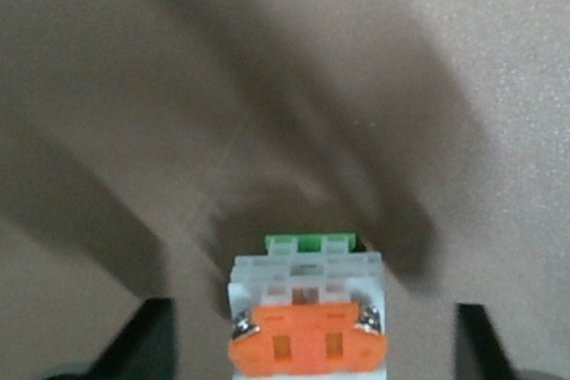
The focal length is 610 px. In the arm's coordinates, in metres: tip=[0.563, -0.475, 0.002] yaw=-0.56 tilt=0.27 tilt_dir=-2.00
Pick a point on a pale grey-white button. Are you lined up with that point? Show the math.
Pale grey-white button: at (308, 349)
Going straight down, the gripper lands at: (315, 349)
Offset right in the picture ≈ -0.001 m
Offset up in the picture ≈ 0.018 m
Picture right, in the arm's axes = (cos(yaw), sin(yaw)) = (cos(-0.56), sin(-0.56)) = (0.847, -0.531)
Picture up, in the arm's axes = (-sin(yaw), cos(yaw)) = (0.531, 0.847)
Move = offset right · picture right + offset up · picture up = -0.001 · (0.847, -0.531) + 0.018 · (0.531, 0.847) = (0.009, 0.016) m
New position = tip + move = (0.563, -0.475) + (0.009, 0.016) = (0.572, -0.459) m
Distance to move = √(0.009² + 0.016²) = 0.018 m
Lined up (within 0.02 m)? 0.018 < 0.02, so yes
